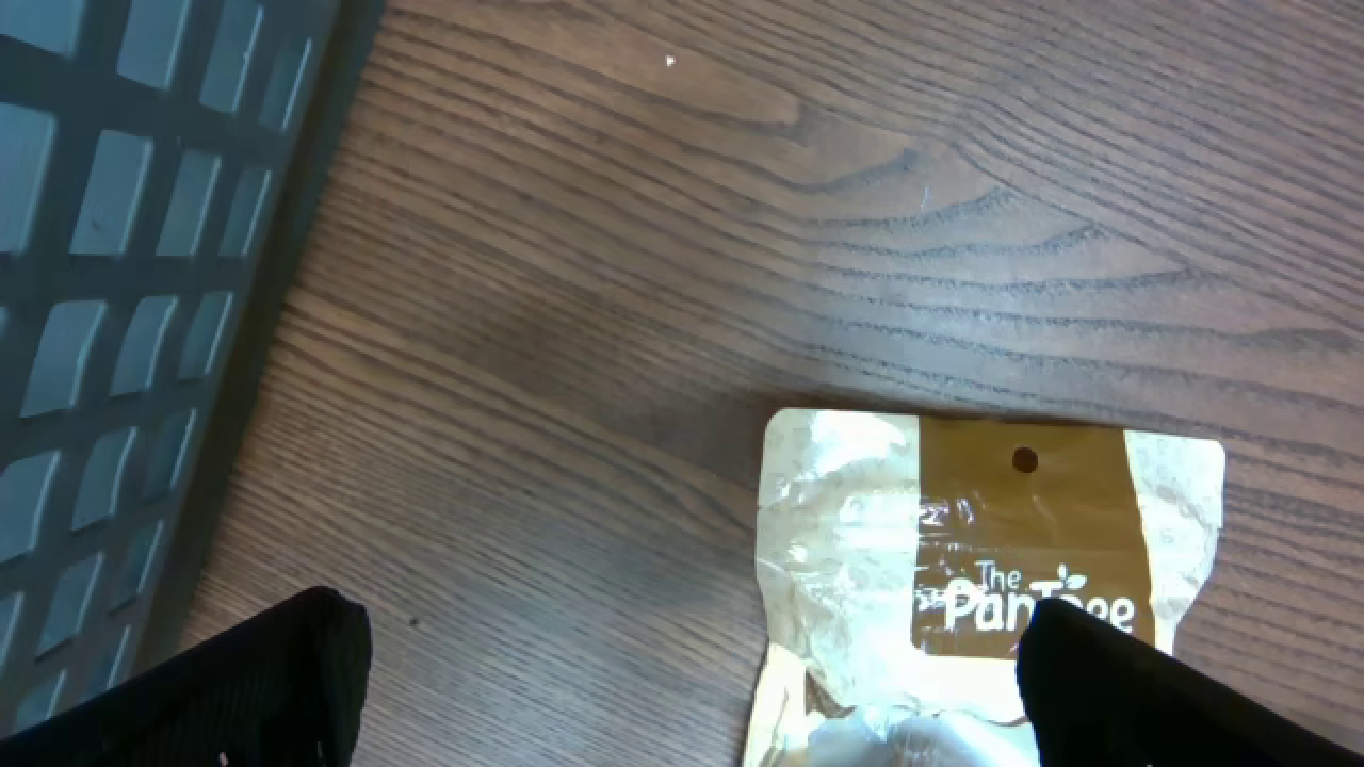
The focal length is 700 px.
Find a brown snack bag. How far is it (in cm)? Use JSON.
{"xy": [940, 520], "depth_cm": 18.8}
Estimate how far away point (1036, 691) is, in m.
0.091
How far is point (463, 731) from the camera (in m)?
0.257
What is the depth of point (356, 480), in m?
0.249
